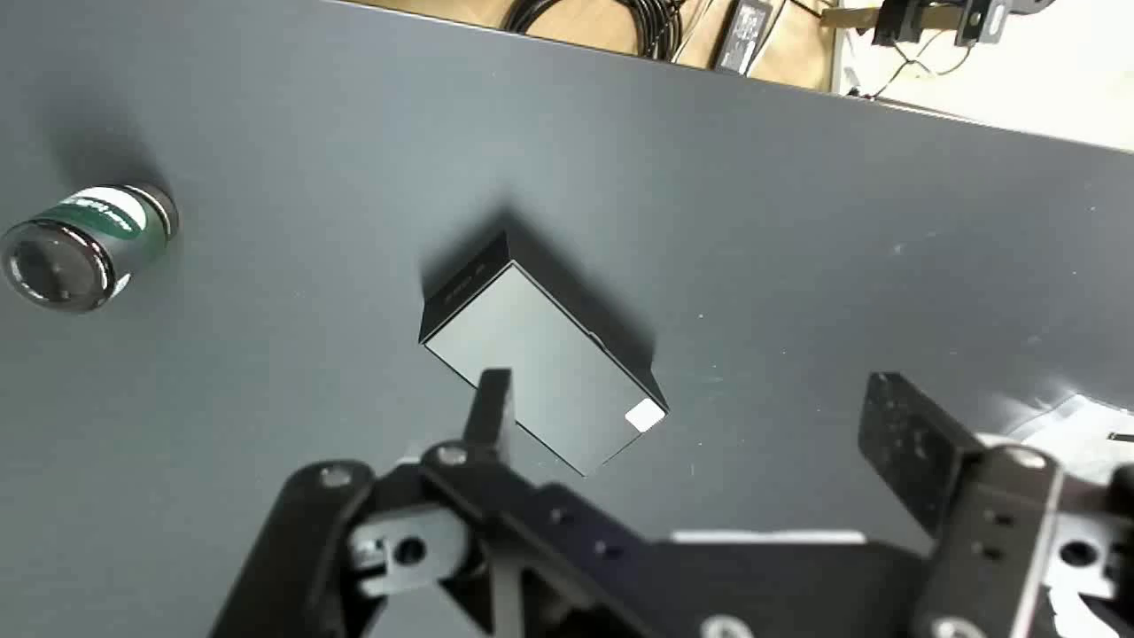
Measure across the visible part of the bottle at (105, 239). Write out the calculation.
True size ~ 12.2 cm
Edge pixels: (15, 289), (172, 202)
Size in the image = sqrt((172 - 15)**2 + (289 - 202)**2) = 179 px
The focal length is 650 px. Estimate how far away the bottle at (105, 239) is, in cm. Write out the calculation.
Depth = focal length * true size / size in the image = 650 * 12.2 / 179 = 44.3 cm
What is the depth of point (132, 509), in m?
0.63
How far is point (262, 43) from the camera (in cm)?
46.5
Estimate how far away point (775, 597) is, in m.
0.09
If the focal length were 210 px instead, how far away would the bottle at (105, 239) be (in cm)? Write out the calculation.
Depth = focal length * true size / size in the image = 210 * 12.2 / 179 = 14.3 cm
